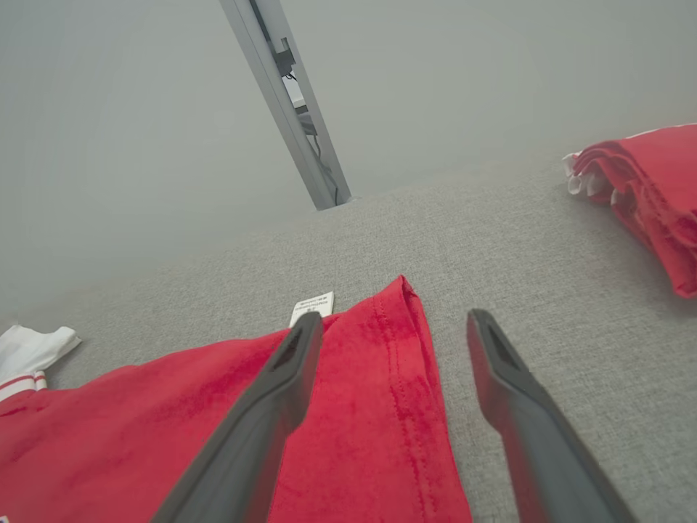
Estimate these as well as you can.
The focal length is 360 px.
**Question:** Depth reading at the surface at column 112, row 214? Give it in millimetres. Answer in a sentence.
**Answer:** It's 693 mm away.

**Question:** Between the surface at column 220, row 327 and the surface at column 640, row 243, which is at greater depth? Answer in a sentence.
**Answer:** The surface at column 220, row 327 lies farther out.

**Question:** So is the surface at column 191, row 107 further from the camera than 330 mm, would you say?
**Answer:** Yes

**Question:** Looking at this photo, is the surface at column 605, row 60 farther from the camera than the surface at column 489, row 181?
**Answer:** Yes

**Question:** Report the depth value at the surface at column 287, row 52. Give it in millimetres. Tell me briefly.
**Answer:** Depth: 566 mm.

